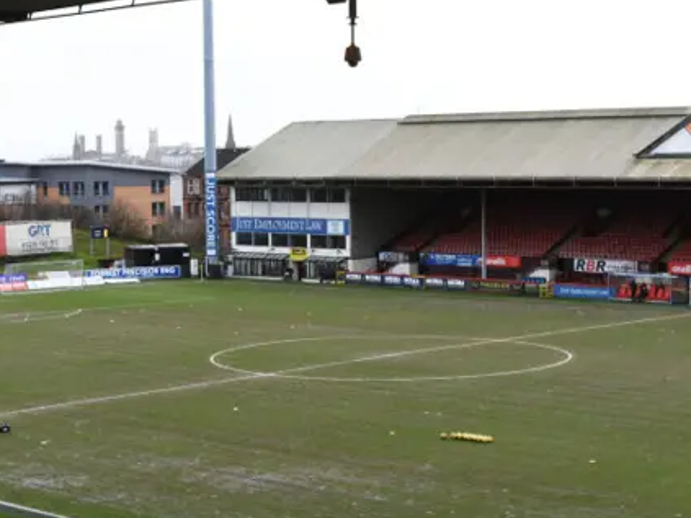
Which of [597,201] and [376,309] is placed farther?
[597,201]

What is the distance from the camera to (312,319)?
50.5 m

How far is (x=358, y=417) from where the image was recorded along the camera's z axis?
2861 cm

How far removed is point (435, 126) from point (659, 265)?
17665mm

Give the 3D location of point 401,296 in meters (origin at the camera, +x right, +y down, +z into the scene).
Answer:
(2.81, 1.91, 61.88)

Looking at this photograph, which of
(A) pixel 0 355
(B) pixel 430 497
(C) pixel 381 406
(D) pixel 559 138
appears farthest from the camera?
(D) pixel 559 138

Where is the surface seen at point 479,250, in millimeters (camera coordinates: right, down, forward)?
(7518, -457, 68644)

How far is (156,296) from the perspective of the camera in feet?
205

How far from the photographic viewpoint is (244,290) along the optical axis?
66.2m

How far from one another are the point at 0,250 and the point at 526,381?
165ft

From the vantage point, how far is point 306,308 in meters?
55.5

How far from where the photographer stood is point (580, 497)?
21.1 meters

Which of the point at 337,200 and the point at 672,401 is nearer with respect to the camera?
the point at 672,401

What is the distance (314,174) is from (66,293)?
16305 mm

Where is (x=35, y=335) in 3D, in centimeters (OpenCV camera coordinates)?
(-1161, 287, 4541)

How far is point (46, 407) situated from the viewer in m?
30.4

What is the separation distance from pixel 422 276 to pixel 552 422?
127 feet

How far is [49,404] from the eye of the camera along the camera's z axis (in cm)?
3083

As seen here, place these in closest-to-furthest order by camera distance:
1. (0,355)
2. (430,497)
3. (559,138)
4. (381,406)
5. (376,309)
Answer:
(430,497) < (381,406) < (0,355) < (376,309) < (559,138)

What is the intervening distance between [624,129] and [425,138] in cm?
1243

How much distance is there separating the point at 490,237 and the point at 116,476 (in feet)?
162

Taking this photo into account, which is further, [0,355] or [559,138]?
[559,138]

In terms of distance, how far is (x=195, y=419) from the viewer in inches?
1131
